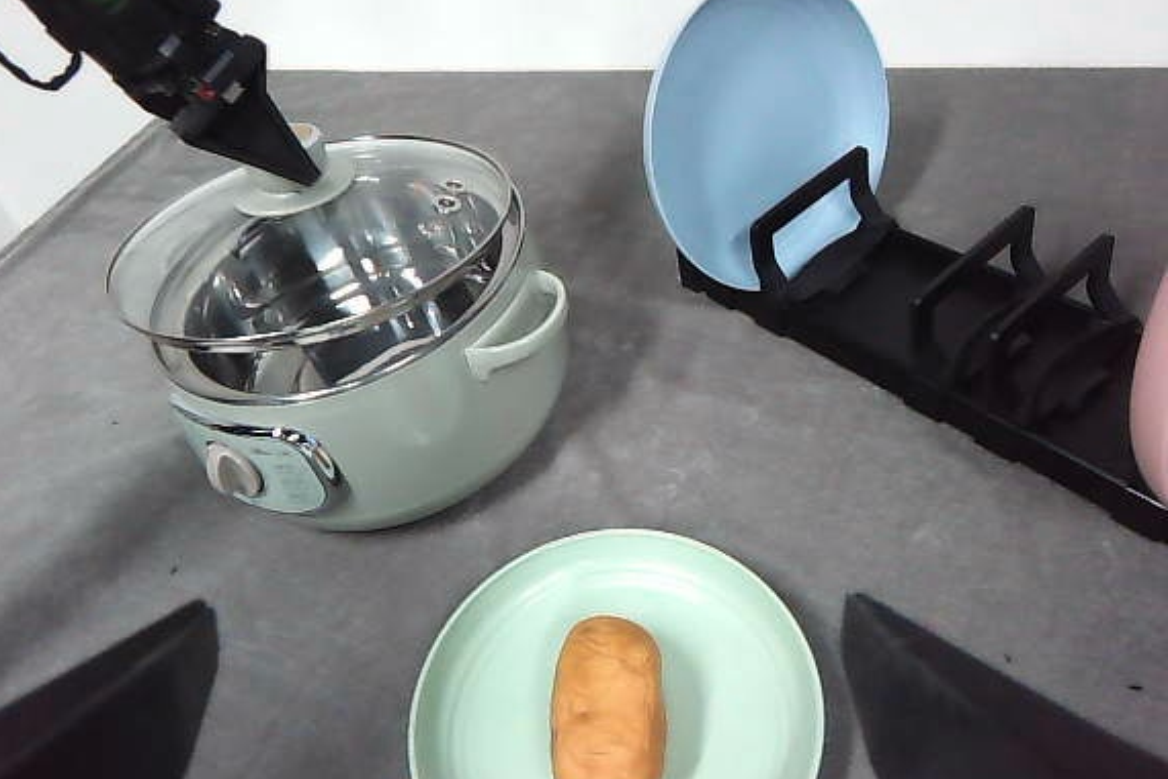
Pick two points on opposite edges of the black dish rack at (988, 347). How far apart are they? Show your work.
Physical span: about 13.1 cm
Opposite edges: (917, 409), (1026, 207)
Span in the image = sqrt((1026 - 917)^2 + (409 - 207)^2) = 230 px
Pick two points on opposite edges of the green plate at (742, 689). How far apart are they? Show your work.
Physical span: about 19.9 cm
Opposite edges: (412, 714), (822, 714)
Span in the image = 822 - 412 = 410 px
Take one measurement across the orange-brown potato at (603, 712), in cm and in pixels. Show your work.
Physical span: about 5.1 cm
Opposite edges: (552, 712), (664, 712)
Span in the image = 664 - 552 = 112 px
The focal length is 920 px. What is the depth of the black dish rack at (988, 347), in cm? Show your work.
Depth = focal length * physical span / span in the image = 920 * 13.1 / 230 = 52.4 cm
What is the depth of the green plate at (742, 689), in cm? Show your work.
Depth = focal length * physical span / span in the image = 920 * 19.9 / 410 = 44.7 cm
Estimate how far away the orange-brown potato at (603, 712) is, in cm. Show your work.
Depth = focal length * physical span / span in the image = 920 * 5.1 / 112 = 41.9 cm
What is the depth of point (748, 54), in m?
0.60
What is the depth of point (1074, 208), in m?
0.64
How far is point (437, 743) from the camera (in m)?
0.47
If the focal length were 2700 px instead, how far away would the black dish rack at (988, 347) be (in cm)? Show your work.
Depth = focal length * physical span / span in the image = 2700 * 13.1 / 230 = 153.8 cm
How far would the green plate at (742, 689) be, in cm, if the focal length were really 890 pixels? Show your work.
Depth = focal length * physical span / span in the image = 890 * 19.9 / 410 = 43.2 cm
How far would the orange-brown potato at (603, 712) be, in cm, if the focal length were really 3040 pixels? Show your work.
Depth = focal length * physical span / span in the image = 3040 * 5.1 / 112 = 138.4 cm
